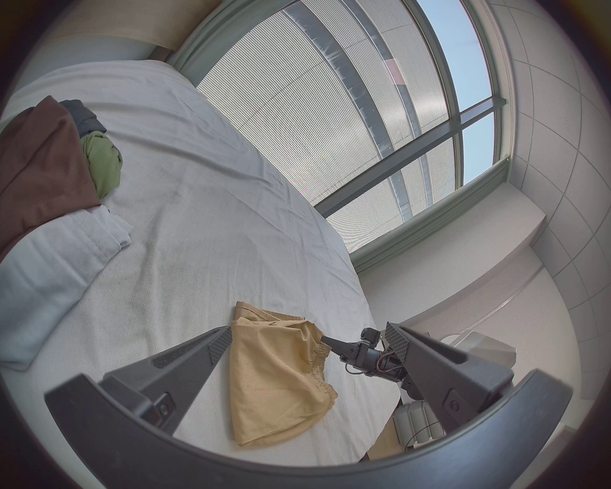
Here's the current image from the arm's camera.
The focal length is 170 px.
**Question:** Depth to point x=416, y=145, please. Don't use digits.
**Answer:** one hundred fourteen centimetres

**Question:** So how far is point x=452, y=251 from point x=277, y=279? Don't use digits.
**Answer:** two hundred sixteen centimetres

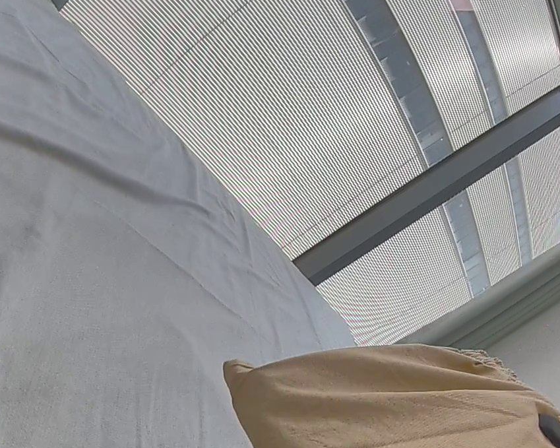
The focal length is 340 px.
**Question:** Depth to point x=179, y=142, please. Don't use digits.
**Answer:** one hundred three centimetres

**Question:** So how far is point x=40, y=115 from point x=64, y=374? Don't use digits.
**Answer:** thirty-eight centimetres

